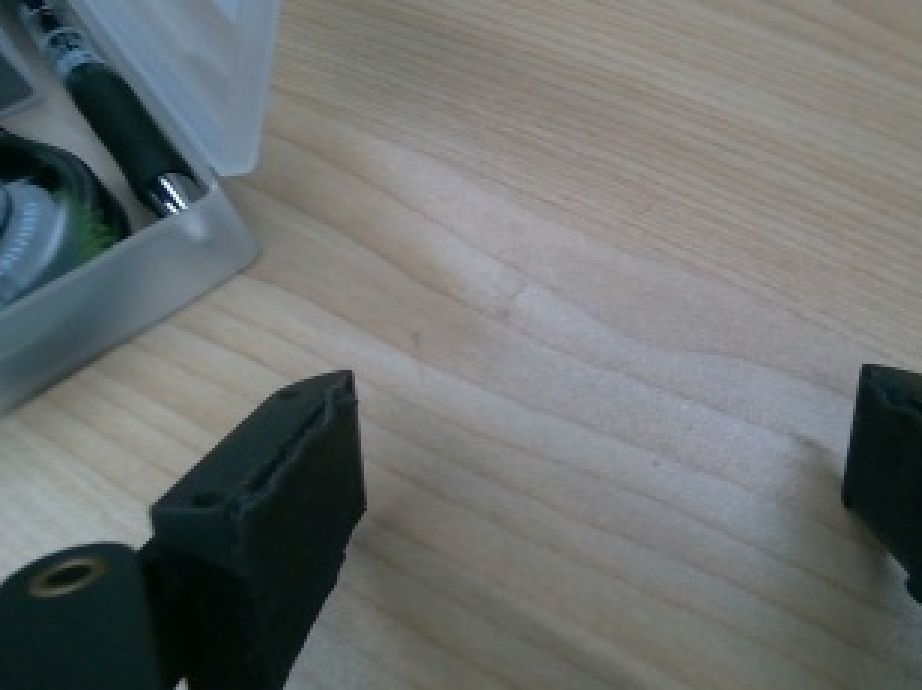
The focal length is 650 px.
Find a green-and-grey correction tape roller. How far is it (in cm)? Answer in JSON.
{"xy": [19, 216], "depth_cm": 11.7}
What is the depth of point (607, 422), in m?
0.11
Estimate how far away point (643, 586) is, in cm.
9.9
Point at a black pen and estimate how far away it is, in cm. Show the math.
Pixel: (150, 162)
Edges: (84, 118), (130, 84)
Size in the image = sqrt((130 - 84)^2 + (118 - 84)^2) = 57 px
Physical size: about 1.2 cm
Distance from the camera = focal length * physical size / size in the image = 650 * 1.2 / 57 = 13.7 cm
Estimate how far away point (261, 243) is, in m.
0.13
